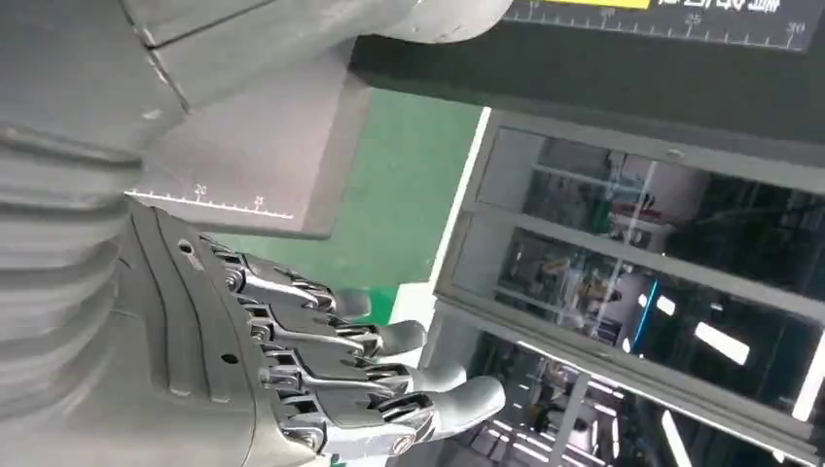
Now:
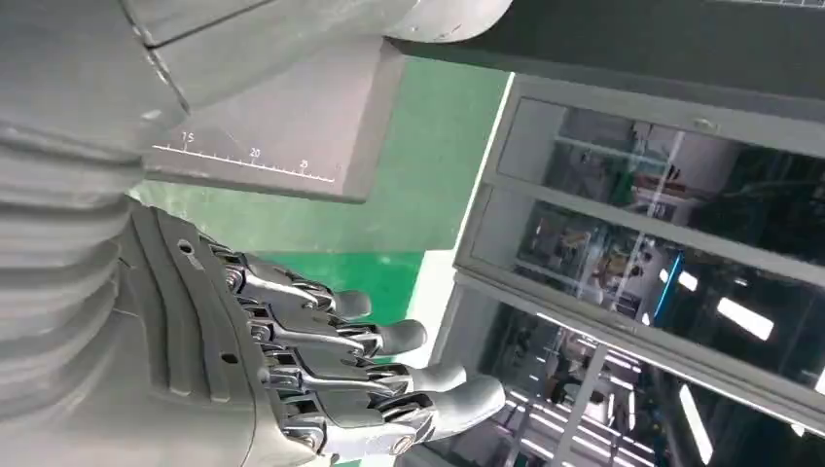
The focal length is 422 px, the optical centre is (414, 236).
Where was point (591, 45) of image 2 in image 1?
[554, 81]
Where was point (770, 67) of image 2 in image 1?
[731, 108]
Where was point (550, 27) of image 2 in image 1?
[513, 63]
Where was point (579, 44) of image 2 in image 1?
[542, 80]
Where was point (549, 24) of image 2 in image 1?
[512, 60]
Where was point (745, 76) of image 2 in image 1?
[708, 116]
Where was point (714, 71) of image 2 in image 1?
[677, 110]
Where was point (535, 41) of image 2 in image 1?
[498, 76]
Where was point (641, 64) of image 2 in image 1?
[605, 102]
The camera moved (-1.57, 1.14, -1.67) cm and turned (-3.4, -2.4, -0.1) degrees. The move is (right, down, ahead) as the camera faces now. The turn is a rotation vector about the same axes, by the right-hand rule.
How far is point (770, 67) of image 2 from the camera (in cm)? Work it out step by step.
Match in image 1: (731, 108)
Lens distortion: small
Without the rotation = (731, 108) rotated by (3.4, 2.4, 0.1) degrees = (767, 76)
Disparity in y = 76 - 67 = 9 px, too small to triangulate
Depth ≈ 23.9 cm
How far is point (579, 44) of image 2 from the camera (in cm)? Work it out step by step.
Match in image 1: (542, 80)
Lens distortion: small
Without the rotation = (542, 80) rotated by (3.4, 2.4, 0.1) degrees = (565, 49)
Disparity in x = 565 - 579 = -14 px
Pixels from centre = 565 - 414 = 151 px
Depth = (focal length * move right - pixels from centre * move ahead) / disparity = (422 * (-1.57) - 151 * (-1.67)) / (-14) = (-662.54 - (-252.17)) / (-14) = -410.37 / (-14) = 29.3 cm
